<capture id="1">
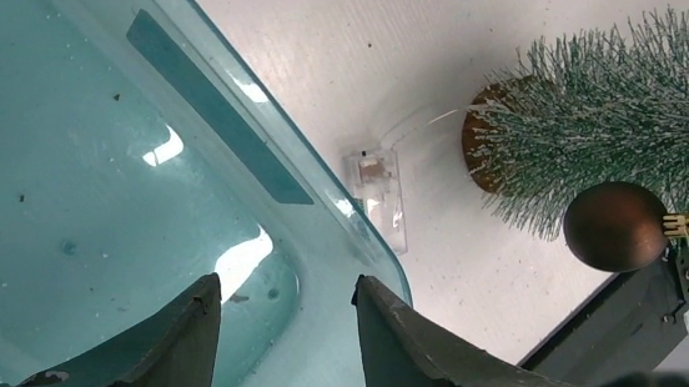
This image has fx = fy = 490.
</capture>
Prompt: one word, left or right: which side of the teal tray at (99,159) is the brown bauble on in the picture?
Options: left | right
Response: right

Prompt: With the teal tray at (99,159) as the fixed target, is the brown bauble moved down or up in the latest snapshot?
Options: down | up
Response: up

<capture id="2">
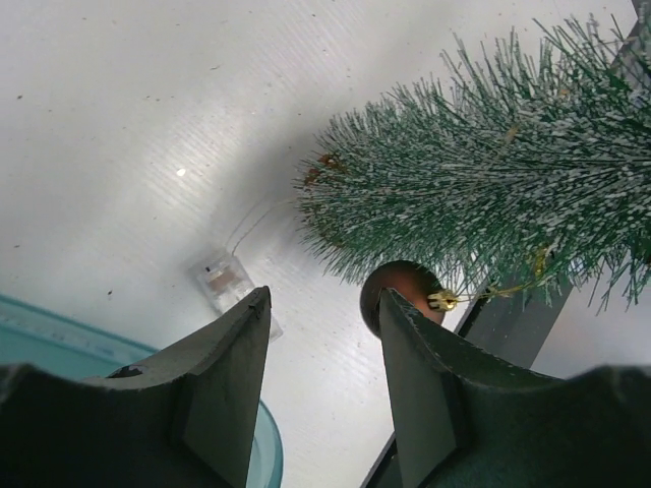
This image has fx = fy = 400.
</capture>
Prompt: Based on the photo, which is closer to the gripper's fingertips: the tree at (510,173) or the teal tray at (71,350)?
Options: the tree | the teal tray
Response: the tree

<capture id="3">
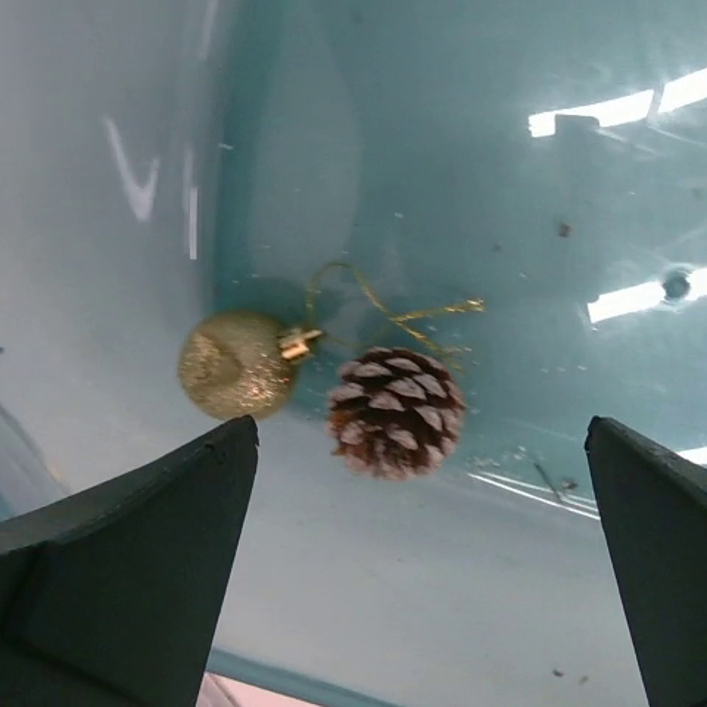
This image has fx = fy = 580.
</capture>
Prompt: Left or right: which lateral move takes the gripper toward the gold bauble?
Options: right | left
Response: left

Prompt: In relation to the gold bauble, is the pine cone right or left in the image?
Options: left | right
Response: right

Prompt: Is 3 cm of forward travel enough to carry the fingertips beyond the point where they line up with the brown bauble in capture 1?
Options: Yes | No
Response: No

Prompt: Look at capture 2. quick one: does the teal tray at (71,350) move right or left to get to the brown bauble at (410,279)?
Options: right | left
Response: right

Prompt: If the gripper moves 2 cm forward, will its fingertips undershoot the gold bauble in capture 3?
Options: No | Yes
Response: Yes

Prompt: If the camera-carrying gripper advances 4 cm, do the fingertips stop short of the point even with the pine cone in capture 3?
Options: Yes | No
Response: No

